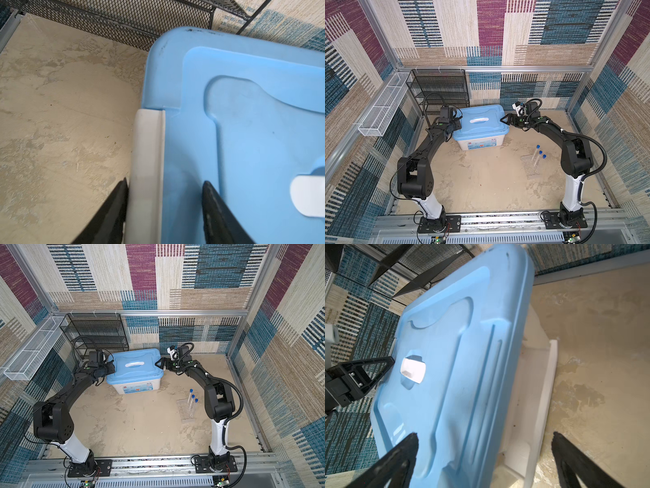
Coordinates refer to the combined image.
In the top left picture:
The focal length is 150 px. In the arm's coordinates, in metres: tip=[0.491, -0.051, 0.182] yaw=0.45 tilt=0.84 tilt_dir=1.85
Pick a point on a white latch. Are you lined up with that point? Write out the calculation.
White latch: pixel (146, 149)
Where the gripper would land if it went straight down: (163, 191)
Offset right in the picture ≈ -0.012 m
Offset up in the picture ≈ 0.024 m
Picture right, in the arm's axes = (cos(yaw), sin(yaw)) = (cos(0.45), sin(0.45)) = (0.900, 0.435)
Picture up, in the arm's axes = (-sin(yaw), cos(yaw)) = (-0.435, 0.900)
Move = offset right × picture right + offset up × picture up = -0.012 × (0.900, 0.435) + 0.024 × (-0.435, 0.900) = (-0.021, 0.016) m
New position = tip + move = (0.491, -0.051) + (-0.021, 0.016) = (0.470, -0.035) m
Length of the move = √((-0.021)² + 0.016²) = 0.026 m
Lined up (within 0.02 m)? 0.026 ≥ 0.02, so no
